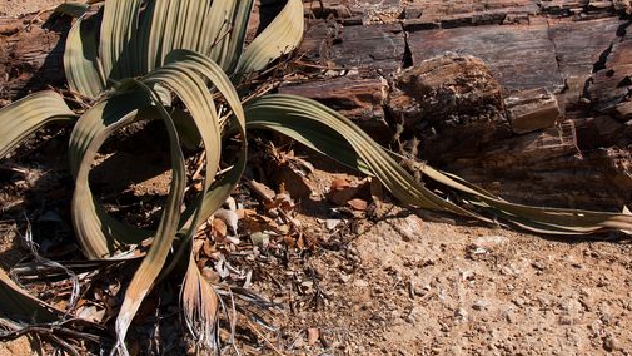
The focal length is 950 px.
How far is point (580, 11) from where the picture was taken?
3.29 m

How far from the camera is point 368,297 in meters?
2.81

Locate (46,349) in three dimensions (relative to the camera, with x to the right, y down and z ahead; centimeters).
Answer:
(-74, 47, 262)

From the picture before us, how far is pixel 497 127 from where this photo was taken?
302 centimetres

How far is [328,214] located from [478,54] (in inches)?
28.7

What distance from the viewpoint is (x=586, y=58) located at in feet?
10.3

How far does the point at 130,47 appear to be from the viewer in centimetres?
315

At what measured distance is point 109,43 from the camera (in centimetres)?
317

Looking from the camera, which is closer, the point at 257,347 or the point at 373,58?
the point at 257,347

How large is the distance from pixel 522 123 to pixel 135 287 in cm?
131

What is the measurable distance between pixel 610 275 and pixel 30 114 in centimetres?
183

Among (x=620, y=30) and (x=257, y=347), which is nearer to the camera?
(x=257, y=347)

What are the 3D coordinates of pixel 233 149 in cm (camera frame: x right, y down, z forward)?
(-27, -9, 305)

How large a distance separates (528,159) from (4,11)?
2.69 meters

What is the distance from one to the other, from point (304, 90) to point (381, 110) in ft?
0.84

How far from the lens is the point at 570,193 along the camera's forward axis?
312cm

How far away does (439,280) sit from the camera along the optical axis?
2.87m

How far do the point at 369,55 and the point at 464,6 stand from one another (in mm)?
433

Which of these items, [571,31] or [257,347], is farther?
[571,31]

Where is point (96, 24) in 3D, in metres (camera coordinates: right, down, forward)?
(-0.76, -0.53, 3.29)

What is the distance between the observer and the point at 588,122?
119 inches
